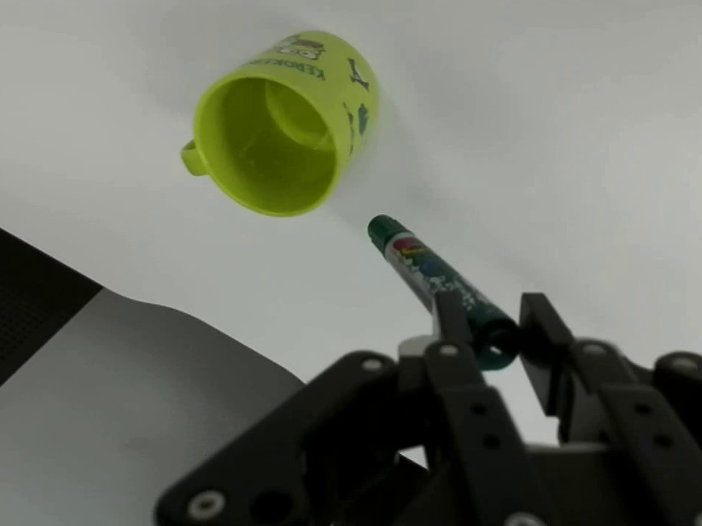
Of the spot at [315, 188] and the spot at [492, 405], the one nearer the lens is the spot at [492, 405].
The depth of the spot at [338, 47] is 33.2 cm.
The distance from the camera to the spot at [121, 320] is 93.3 cm.
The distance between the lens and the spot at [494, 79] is 33.2 cm.
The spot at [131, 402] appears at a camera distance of 84.6 cm.
